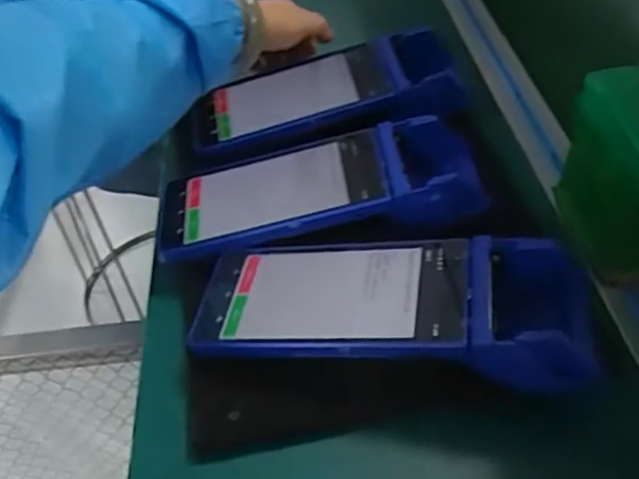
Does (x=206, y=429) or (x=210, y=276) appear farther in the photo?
(x=210, y=276)

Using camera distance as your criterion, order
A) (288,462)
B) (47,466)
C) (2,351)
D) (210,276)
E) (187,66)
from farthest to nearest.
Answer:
1. (47,466)
2. (2,351)
3. (187,66)
4. (210,276)
5. (288,462)

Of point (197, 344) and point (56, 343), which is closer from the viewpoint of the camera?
point (197, 344)

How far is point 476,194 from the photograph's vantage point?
424 millimetres

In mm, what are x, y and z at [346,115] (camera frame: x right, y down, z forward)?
(21, -95, 494)

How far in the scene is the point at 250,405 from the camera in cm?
36.6

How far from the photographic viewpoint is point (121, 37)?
40.6cm

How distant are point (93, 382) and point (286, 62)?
319mm

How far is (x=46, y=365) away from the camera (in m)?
0.535

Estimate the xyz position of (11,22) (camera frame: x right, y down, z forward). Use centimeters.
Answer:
(-17.3, -12.2, 36.5)

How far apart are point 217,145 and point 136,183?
52.9 centimetres

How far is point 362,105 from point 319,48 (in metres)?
0.091

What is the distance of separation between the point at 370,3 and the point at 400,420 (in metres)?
0.658

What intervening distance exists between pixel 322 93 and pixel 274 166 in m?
0.132

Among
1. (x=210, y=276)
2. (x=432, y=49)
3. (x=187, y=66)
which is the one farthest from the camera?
(x=432, y=49)

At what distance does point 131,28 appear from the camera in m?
0.411

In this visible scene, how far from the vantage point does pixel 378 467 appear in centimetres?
36.1

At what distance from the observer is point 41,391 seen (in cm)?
56.2

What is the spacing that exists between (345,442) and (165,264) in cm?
17.1

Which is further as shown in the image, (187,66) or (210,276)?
(187,66)

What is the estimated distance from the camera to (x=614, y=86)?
394 millimetres

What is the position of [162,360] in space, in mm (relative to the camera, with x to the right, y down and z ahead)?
(-96, 74, 397)

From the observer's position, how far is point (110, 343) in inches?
21.08
